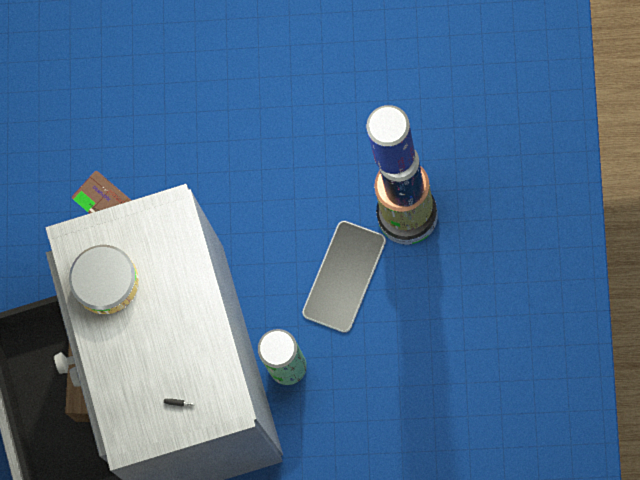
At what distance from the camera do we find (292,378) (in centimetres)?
301.2

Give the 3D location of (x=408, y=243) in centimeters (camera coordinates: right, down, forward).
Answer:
(12.4, 0.5, 307.4)

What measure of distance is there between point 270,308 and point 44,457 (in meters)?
0.377

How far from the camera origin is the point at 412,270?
3074 millimetres

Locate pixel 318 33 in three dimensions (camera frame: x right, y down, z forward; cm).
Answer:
(-0.2, -30.0, 317.5)

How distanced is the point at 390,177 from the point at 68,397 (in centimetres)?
54.9

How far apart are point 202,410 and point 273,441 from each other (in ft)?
0.658

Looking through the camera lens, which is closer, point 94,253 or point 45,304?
point 94,253

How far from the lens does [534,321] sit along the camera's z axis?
304.0 centimetres

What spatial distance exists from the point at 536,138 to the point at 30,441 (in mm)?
830

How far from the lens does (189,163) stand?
3.145 meters

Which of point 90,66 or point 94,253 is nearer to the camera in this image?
point 94,253

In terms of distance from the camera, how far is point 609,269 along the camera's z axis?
3970 millimetres

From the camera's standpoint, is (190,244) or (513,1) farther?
(513,1)

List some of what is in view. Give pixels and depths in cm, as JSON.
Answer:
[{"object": "can", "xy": [282, 356], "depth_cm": 292.5}]

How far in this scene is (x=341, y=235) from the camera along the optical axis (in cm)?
308.8

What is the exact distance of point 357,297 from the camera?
120.63 inches

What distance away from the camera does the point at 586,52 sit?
3129 millimetres
